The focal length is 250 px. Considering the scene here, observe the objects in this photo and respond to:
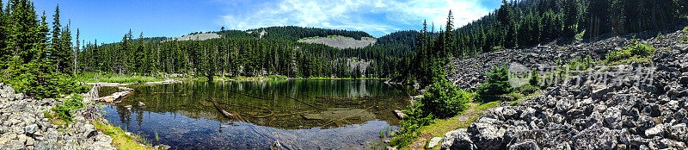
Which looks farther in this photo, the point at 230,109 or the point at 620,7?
the point at 620,7

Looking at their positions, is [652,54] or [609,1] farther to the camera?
[609,1]

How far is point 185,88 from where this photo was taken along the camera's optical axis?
53.7m

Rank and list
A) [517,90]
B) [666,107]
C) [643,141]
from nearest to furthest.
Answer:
[643,141] → [666,107] → [517,90]

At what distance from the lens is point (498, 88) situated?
22875mm

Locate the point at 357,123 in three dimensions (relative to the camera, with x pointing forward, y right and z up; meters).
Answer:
(21.33, 1.15, -4.19)

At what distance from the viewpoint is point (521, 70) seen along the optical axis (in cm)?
3281

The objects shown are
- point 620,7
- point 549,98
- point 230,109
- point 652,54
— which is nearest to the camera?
point 549,98

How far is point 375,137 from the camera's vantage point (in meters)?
17.1

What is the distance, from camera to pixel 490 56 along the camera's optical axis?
60.9 m

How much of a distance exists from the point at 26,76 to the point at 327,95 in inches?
1331

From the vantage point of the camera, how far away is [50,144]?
10.4 m

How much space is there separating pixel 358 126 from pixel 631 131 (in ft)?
49.2

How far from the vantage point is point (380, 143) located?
51.2ft

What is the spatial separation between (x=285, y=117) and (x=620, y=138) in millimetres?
20914

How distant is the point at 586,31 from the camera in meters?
56.7

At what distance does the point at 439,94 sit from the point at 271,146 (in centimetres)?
1328

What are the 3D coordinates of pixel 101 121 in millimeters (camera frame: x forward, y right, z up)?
(17250, -16928, -3266)

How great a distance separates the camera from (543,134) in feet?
30.7

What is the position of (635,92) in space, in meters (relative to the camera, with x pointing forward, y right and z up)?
(10.48, 12.32, -0.75)

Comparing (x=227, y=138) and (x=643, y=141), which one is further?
(x=227, y=138)

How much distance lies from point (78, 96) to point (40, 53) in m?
23.5

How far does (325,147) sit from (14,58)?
33.0m
